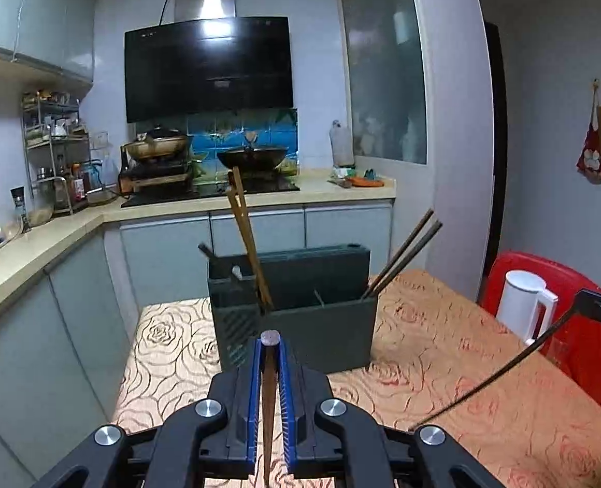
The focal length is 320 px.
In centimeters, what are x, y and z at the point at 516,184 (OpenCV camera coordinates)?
(164.7, -47.6, 199.4)

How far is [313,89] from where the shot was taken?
5.364 feet

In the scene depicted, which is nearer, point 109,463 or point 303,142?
point 109,463

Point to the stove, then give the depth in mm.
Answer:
[211, 189], 1358 mm

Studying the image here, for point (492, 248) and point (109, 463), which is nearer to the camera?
point (109, 463)

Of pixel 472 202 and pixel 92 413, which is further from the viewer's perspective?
pixel 472 202

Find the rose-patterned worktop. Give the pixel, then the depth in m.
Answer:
(499, 407), 0.327 m

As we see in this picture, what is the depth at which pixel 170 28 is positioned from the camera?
1.254 m

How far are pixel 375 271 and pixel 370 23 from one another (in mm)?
1184

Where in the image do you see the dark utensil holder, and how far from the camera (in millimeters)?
(317, 329), 390 millimeters

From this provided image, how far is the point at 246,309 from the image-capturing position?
35.8 centimetres

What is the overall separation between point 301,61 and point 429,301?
150.0 centimetres

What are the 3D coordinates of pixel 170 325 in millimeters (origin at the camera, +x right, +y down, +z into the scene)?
(-238, 149, 539)

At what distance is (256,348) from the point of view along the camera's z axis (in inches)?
4.34

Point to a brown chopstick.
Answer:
[268, 422]

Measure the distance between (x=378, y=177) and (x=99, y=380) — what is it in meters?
1.409

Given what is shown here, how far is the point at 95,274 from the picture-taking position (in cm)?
99.5

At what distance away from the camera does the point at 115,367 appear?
1.032 meters

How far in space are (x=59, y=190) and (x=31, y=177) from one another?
6.99 inches

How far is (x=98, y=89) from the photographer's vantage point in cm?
135.6

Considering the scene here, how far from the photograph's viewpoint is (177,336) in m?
0.507
